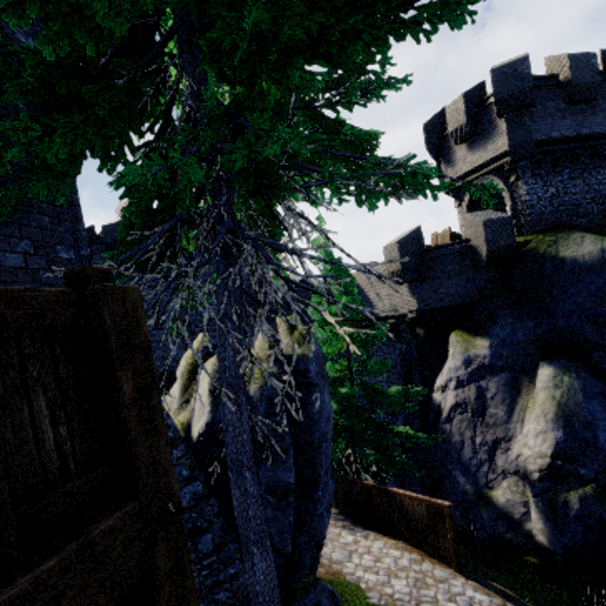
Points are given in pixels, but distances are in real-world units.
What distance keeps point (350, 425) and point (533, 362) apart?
6.92 m

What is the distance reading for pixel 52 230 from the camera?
7.34 meters

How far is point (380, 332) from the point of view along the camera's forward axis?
66.3ft

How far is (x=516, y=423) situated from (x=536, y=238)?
8.13m

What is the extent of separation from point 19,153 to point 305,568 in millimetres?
8157

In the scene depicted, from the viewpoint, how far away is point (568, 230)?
22.8 metres

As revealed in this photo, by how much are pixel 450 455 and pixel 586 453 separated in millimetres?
4535

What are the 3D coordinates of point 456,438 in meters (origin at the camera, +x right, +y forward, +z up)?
(5.72, 20.32, -5.25)

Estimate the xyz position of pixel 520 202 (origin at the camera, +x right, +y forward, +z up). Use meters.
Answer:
(8.99, 24.28, 4.01)

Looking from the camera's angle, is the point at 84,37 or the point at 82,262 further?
the point at 82,262

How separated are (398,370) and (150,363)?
956 inches

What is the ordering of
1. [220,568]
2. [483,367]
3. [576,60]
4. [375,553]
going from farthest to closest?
[576,60] > [483,367] > [375,553] > [220,568]

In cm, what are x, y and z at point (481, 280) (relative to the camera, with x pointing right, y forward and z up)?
(715, 2287, 72)

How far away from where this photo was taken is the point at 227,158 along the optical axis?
4.20 metres

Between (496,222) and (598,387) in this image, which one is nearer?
(598,387)

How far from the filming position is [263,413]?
8784 millimetres

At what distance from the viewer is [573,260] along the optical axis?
70.5 feet

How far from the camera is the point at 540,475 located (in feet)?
58.3

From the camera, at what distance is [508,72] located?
23.2 metres

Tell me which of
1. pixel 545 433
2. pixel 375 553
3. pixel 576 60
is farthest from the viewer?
pixel 576 60

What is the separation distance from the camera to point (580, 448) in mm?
17499

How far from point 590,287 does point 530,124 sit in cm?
708

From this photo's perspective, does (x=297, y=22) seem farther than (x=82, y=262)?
No
